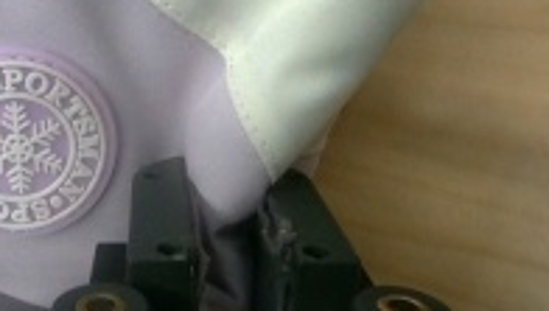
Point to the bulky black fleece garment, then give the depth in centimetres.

There isn't a bulky black fleece garment in this view.

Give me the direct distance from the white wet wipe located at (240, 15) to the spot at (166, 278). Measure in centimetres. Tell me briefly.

I'd need a view that shows the white wet wipe, and this one doesn't.

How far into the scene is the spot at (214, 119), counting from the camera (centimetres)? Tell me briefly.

Depth: 9.2 cm.

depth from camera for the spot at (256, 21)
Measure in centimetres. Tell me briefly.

Roughly 8.8 cm.

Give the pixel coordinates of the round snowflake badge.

(18, 147)

